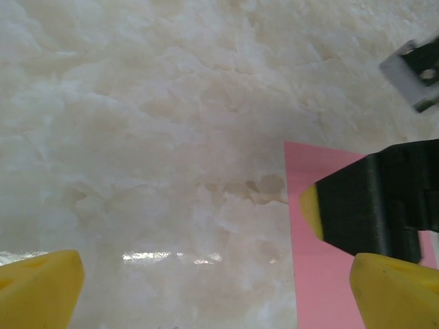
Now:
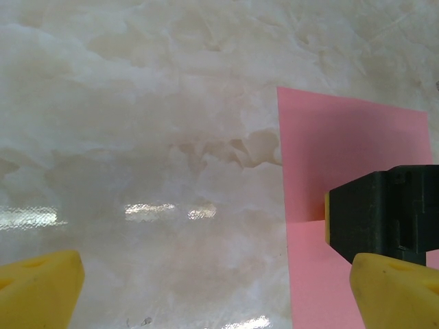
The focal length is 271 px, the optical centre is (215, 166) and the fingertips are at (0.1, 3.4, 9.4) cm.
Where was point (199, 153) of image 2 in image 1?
[220, 191]
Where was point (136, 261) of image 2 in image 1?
[168, 276]
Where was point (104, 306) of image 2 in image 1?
[141, 312]
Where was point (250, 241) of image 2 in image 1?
[261, 267]
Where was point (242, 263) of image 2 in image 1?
[255, 286]
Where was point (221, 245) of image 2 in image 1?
[238, 268]
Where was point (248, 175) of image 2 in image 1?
[260, 210]
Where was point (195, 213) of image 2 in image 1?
[217, 240]
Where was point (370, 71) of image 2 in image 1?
[361, 128]
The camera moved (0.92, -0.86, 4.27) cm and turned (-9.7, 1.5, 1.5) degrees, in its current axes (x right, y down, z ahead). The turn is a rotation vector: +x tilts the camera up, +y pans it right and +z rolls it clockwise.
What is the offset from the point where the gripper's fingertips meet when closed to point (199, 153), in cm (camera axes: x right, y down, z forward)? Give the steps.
In image 1: (220, 191)
Lens distortion: small
Corrected for the turn = (220, 191) rotated by (9.7, -1.5, -1.5) degrees = (213, 145)
Parallax in x = 213 - 199 = 14 px
Pixels from centre = 213 - 215 = -2 px
Depth = (focal length · move right - pixels from centre · move ahead) / parallax = (271 · 0.92 - (-2) · 4.27) / 14 = (249.32 - (-8.54)) / 14 = 257.86 / 14 = 18.4 cm
Right of the camera = (x - centre x) · depth / focal length = (199 - 215) · 18.4 / 271 = -1.1 cm
Down from the camera = (y - centre y) · depth / focal length = (153 - 166) · 18.4 / 271 = -0.9 cm
From the fingertips = (right, down, depth) - fingertips = (-1.1, -0.9, 18.4) - (0.1, 3.4, 9.4) = (-1.2, -4.3, 9.0) cm
Would the fingertips close on that exact spot? no
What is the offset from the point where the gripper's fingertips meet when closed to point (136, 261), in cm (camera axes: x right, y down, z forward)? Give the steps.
In image 1: (168, 276)
Lens distortion: small
Corrected for the turn = (168, 276) rotated by (9.7, -1.5, -1.5) degrees = (165, 227)
Parallax in y = 227 - 261 = -34 px
Pixels from centre = 227 - 166 = 61 px
Depth = (focal length · move down - pixels from centre · move ahead) / parallax = (271 · (-0.86) - 61 · 4.27) / (-34) = (-233.06 - 260.47) / (-34) = -493.53 / (-34) = 14.5 cm
Right of the camera = (x - centre x) · depth / focal length = (136 - 215) · 14.5 / 271 = -4.2 cm
Down from the camera = (y - centre y) · depth / focal length = (261 - 166) · 14.5 / 271 = 5.1 cm
From the fingertips = (right, down, depth) - fingertips = (-4.2, 5.1, 14.5) - (0.1, 3.4, 9.4) = (-4.3, 1.7, 5.1) cm
Would the fingertips close on that exact spot? no
